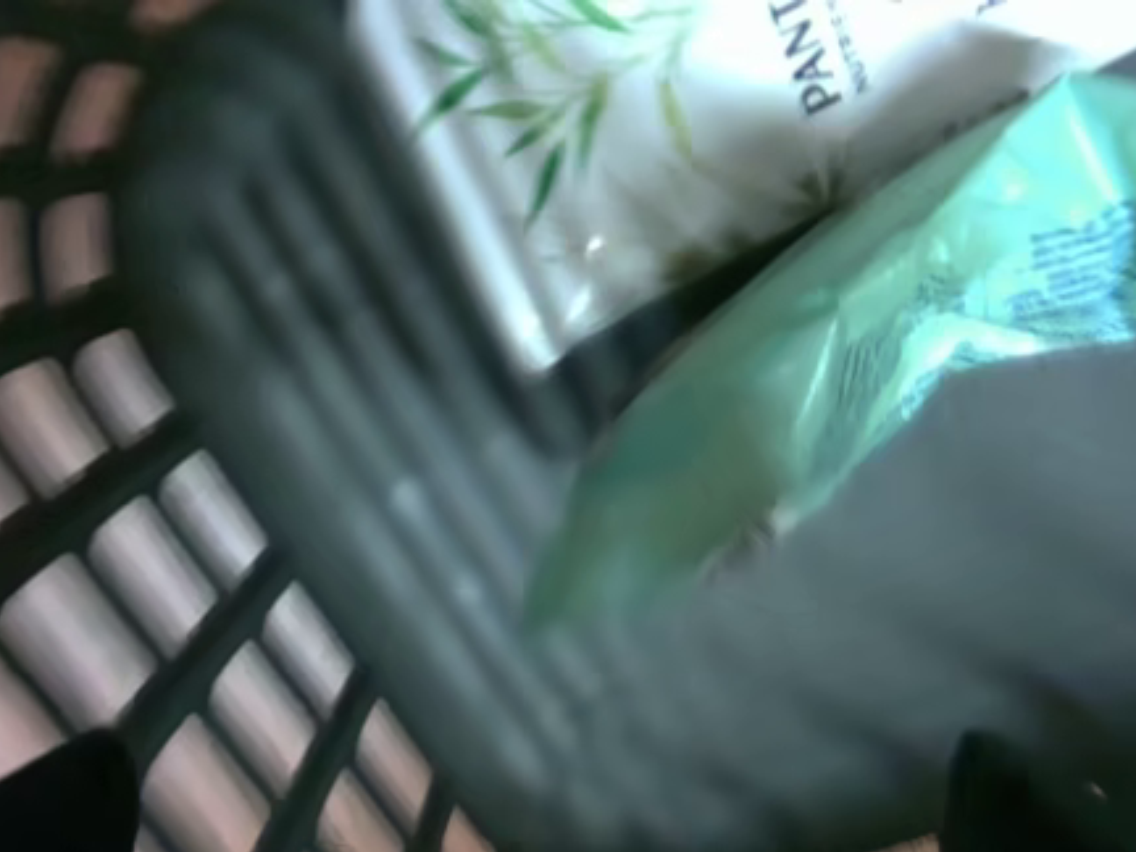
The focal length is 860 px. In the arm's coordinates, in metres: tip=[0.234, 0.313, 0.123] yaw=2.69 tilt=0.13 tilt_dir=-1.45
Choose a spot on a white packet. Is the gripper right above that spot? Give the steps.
White packet: pixel (642, 130)
Spot straight below the gripper: (556, 465)
Gap right in the image ≈ 0.014 m
Gap up in the image ≈ 0.070 m
Image right, in the arm's axes = (cos(yaw), sin(yaw)) = (cos(2.69), sin(2.69)) = (-0.900, 0.436)
Image up, in the arm's axes = (-sin(yaw), cos(yaw)) = (-0.436, -0.900)
Move = gap right × image right + gap up × image up = 0.014 × (-0.900, 0.436) + 0.070 × (-0.436, -0.900) = (-0.043, -0.057) m
New position = tip + move = (0.234, 0.313) + (-0.043, -0.057) = (0.191, 0.256) m
Distance to move = √((-0.043)² + (-0.057)²) = 0.071 m
Lined up (within 0.02 m)? 0.071 ≥ 0.02, so no
